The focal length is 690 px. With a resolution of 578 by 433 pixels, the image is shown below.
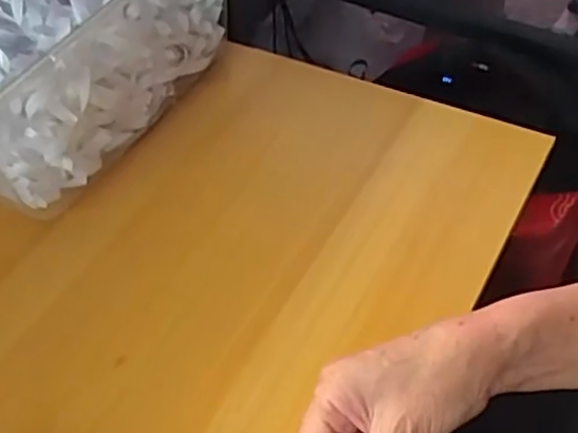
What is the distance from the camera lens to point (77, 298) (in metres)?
0.512

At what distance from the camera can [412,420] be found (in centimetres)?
31.5

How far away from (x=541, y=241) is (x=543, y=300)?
33.4 centimetres

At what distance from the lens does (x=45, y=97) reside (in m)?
0.508

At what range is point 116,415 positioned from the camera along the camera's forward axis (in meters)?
0.454

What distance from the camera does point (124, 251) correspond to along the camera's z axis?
20.95 inches

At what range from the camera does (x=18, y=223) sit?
554 mm

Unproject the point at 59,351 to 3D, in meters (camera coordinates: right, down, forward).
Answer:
(-0.161, 0.096, 0.488)

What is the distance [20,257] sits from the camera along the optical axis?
53.7 cm

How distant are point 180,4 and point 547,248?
1.376 ft

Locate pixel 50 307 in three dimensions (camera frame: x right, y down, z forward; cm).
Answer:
(-17.5, 6.8, 51.0)

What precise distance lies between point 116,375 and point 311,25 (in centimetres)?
96.4

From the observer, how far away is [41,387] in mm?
473

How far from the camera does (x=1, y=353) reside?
0.490 meters

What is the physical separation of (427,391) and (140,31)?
15.48 inches

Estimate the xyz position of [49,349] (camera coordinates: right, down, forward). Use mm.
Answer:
(-169, 95, 490)
